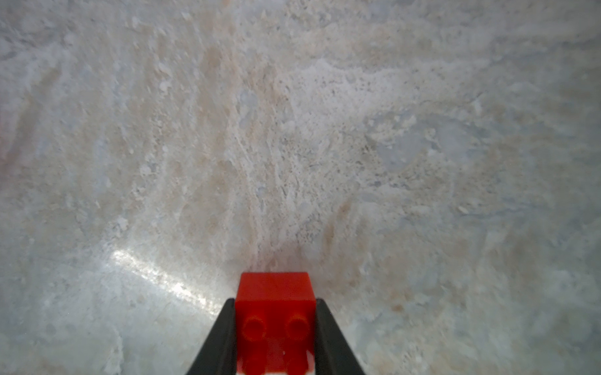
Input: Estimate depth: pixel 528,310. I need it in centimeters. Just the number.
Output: 12.3
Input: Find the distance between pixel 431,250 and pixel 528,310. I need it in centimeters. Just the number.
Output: 6.2
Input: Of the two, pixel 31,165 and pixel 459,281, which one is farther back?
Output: pixel 459,281
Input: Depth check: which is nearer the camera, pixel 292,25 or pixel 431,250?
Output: pixel 292,25
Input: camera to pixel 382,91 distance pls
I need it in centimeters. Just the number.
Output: 9.6
